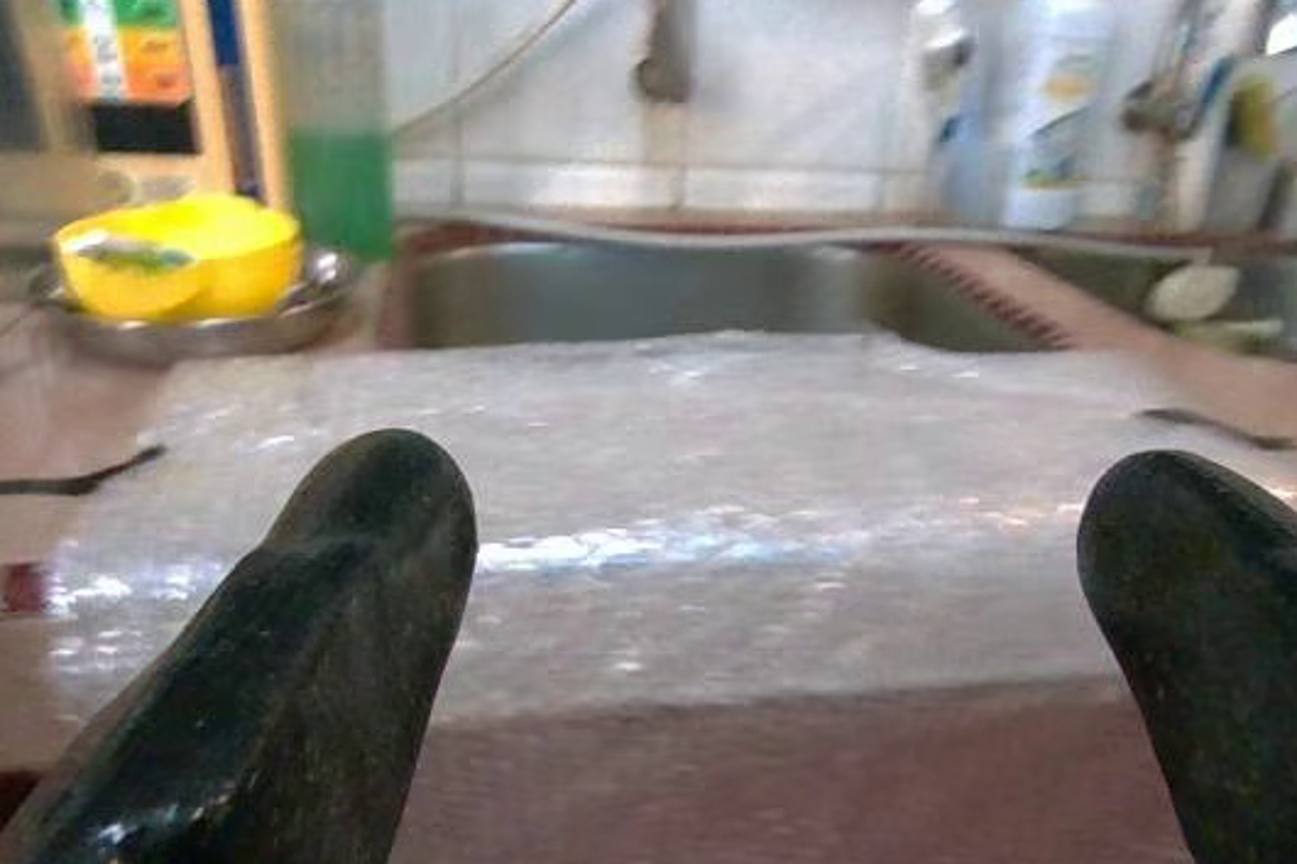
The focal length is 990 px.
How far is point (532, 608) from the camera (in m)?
0.34
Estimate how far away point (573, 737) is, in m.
0.37
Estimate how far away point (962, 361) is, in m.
0.50
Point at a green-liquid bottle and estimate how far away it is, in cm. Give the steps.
Pixel: (336, 101)
Endpoints: (291, 89), (386, 82)
Span in the image = sqrt((386 - 291)**2 + (89 - 82)**2) = 95 px
Real span ~ 5.7 cm
Distance from the camera = focal length * real span / span in the image = 990 * 5.7 / 95 = 59.4 cm
